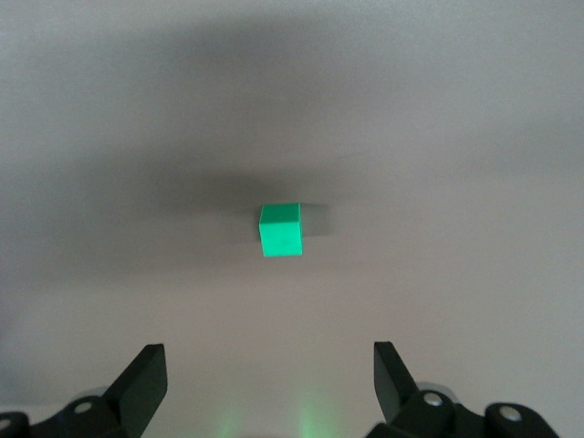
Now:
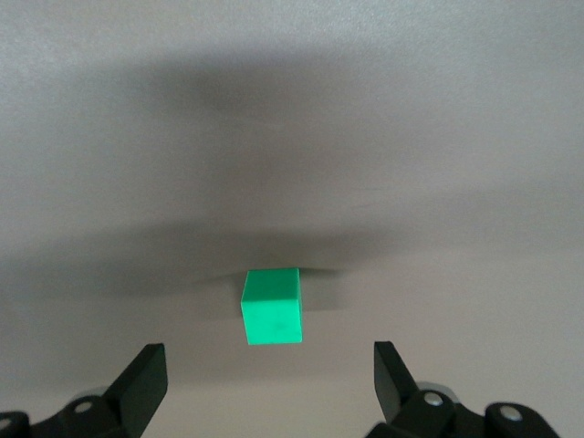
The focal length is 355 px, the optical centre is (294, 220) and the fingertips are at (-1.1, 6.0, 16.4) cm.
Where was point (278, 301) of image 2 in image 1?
[285, 223]
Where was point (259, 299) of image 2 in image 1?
[271, 222]
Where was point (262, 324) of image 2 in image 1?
[273, 240]
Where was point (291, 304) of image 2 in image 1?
[296, 222]
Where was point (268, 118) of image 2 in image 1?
[269, 76]
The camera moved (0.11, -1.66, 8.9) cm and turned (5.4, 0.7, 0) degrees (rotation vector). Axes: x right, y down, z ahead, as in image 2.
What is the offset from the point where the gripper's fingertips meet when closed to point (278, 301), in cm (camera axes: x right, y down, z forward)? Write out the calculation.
Same point in image 1: (285, 223)
Lens distortion: small
Corrected for the turn = (285, 223) rotated by (-5.4, -0.7, 0) degrees = (281, 257)
Disparity in y = 257 - 301 = -44 px
Pixels from centre = 257 - 220 = 37 px
Depth = (focal length × move down - pixels from centre × move ahead) / disparity = (355 × (-1.66) - 37 × 8.9) / (-44) = (-589.3 - 329.3) / (-44) = -918.6 / (-44) = 20.9 cm
Right of the camera = (x - centre x) × depth / focal length = (278 - 294) × 20.9 / 355 = -0.9 cm
Down from the camera = (y - centre y) × depth / focal length = (301 - 220) × 20.9 / 355 = 4.8 cm
Offset = (right, down, depth) - fingertips = (-0.9, 4.8, 20.9) - (-1.1, 6.0, 16.4) = (0.2, -1.2, 4.5) cm
Between the fingers? no
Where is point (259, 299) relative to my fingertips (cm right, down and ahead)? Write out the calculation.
Same point in image 1: (271, 222)
Lens distortion: small
Corrected for the turn = (271, 222) rotated by (-5.4, -0.7, 0) degrees = (267, 256)
Disparity in y = 256 - 299 = -43 px
Pixels from centre = 256 - 220 = 36 px
Depth = (focal length × move down - pixels from centre × move ahead) / disparity = (355 × (-1.66) - 36 × 8.9) / (-43) = (-589.3 - 320.4) / (-43) = -909.7 / (-43) = 21.2 cm
Right of the camera = (x - centre x) × depth / focal length = (259 - 294) × 21.2 / 355 = -2.1 cm
Down from the camera = (y - centre y) × depth / focal length = (299 - 220) × 21.2 / 355 = 4.7 cm
Offset = (right, down, depth) - fingertips = (-2.1, 4.7, 21.2) - (-1.1, 6.0, 16.4) = (-1.0, -1.3, 4.8) cm
Between the fingers? no
